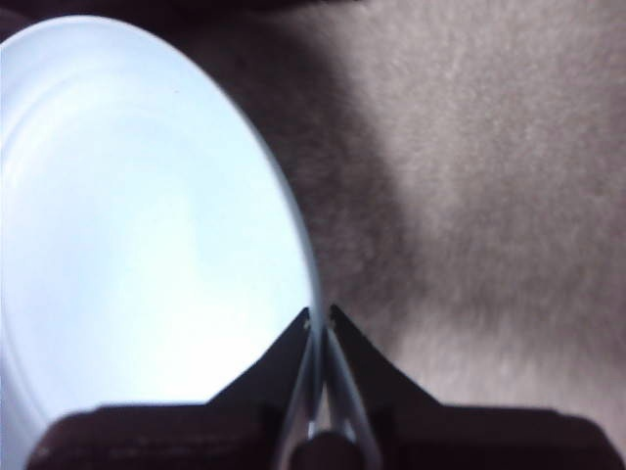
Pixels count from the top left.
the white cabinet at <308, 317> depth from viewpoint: Not visible
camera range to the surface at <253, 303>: 15 cm
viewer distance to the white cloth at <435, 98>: White cloth not visible
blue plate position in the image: <138, 216>
